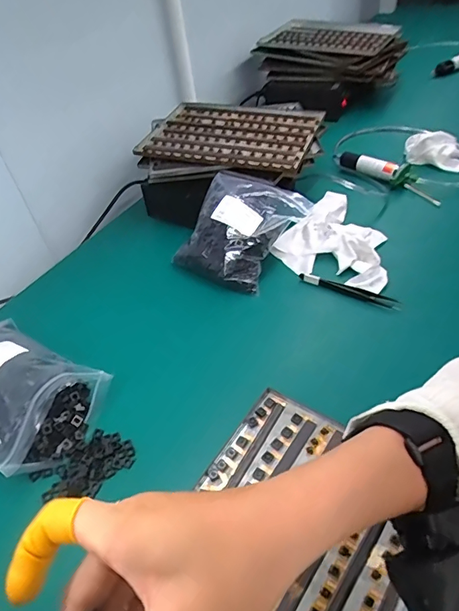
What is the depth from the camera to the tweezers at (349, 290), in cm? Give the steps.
Edge pixels: (299, 275), (398, 305)
True size parallel to the image plane ≈ 12.5 cm
Apparent size = √((398 - 299)² + (305 - 275)²) = 103 px
Focal length ≈ 450 px
Distance = focal length × true size / apparent size = 450 × 12.5 / 103 = 54.6 cm
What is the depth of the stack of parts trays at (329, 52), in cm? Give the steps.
Edge pixels: (252, 49), (403, 56)
True size parallel to the image plane ≈ 32.4 cm
Apparent size = √((403 - 252)² + (56 - 49)²) = 151 px
Distance = focal length × true size / apparent size = 450 × 32.4 / 151 = 96.6 cm
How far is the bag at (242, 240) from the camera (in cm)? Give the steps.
Edge pixels: (266, 181), (214, 283)
True size parallel to the image plane ≈ 15.3 cm
Apparent size = √((266 - 214)² + (283 - 181)²) = 114 px
Distance = focal length × true size / apparent size = 450 × 15.3 / 114 = 60.4 cm
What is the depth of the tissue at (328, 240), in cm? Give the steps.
Edge pixels: (304, 217), (379, 293)
True size parallel to the image plane ≈ 14.3 cm
Apparent size = √((379 - 304)² + (293 - 217)²) = 107 px
Distance = focal length × true size / apparent size = 450 × 14.3 / 107 = 60.1 cm
